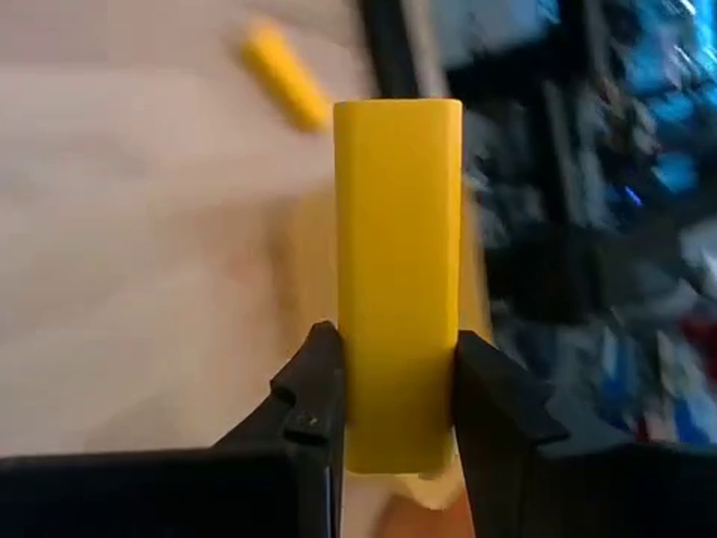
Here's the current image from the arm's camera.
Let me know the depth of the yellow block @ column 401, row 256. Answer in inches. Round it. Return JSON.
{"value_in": 4}
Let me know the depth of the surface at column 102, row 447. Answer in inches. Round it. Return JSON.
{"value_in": 8}
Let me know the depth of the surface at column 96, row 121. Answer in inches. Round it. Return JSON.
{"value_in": 8}
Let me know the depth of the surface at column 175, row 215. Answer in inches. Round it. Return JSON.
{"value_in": 9}
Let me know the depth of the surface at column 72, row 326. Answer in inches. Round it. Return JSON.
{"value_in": 7}
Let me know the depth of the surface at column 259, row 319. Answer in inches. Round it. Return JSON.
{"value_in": 11}
